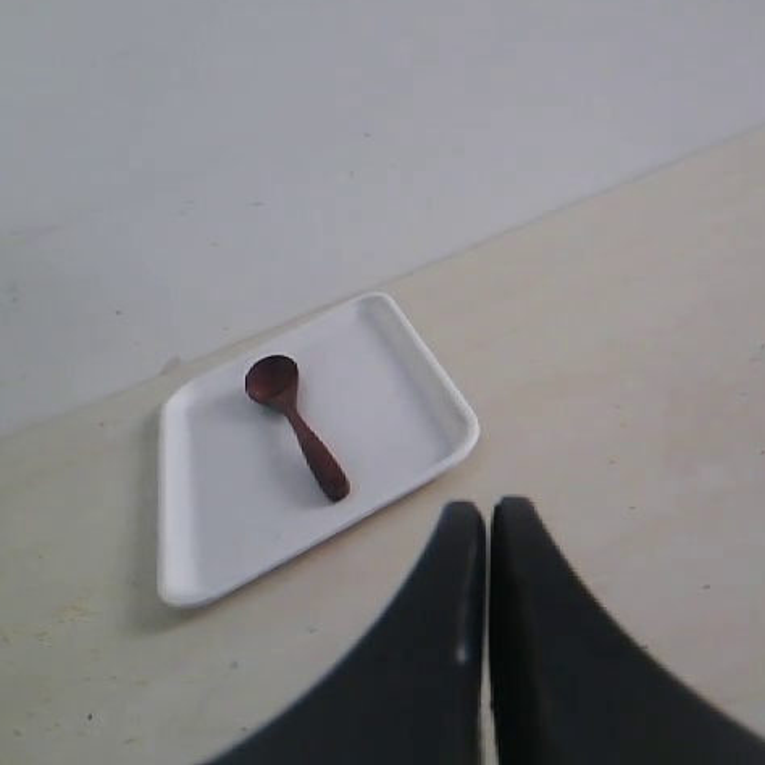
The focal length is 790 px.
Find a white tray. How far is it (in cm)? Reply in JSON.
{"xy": [244, 507], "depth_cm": 48.7}
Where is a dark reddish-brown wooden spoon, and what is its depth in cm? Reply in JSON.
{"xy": [273, 378], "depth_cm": 59.4}
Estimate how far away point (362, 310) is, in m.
0.65
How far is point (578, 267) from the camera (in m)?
0.59
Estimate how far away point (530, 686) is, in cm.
7.3
